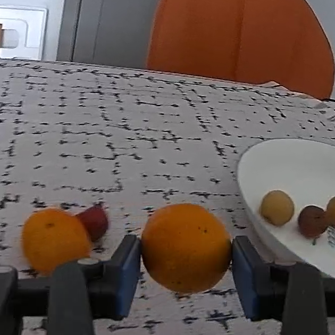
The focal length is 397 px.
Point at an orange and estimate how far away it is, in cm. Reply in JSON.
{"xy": [185, 248], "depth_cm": 13.4}
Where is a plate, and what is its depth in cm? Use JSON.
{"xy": [320, 168], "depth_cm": 37.3}
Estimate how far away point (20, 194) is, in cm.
26.7
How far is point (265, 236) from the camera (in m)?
0.25
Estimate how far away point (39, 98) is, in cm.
40.7
